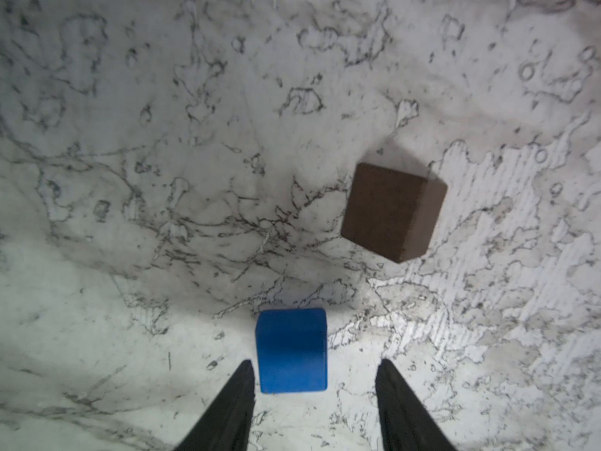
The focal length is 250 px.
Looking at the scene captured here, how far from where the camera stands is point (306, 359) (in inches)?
4.05

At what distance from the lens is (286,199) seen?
0.340 feet

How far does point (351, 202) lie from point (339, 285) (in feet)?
0.117

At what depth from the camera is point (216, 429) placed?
63 millimetres

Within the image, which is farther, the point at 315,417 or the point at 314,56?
the point at 315,417

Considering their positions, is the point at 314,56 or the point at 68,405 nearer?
the point at 314,56

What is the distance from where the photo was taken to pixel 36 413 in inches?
5.17

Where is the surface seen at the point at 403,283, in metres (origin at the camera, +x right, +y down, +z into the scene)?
(0.047, 0.025, 0.112)

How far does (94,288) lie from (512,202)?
0.183m

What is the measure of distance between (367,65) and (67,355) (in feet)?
0.579

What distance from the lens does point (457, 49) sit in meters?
0.089

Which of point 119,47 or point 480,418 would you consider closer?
point 119,47

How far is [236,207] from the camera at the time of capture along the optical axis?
105 mm

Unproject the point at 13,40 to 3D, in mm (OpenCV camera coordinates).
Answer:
(-96, -58, 92)

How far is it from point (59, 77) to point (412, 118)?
0.419 ft

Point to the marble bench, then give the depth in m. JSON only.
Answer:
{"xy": [99, 196], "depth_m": 0.104}

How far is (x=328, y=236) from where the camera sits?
107mm

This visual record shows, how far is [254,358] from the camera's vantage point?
0.402 ft

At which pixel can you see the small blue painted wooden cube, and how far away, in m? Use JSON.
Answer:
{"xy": [290, 350], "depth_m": 0.102}
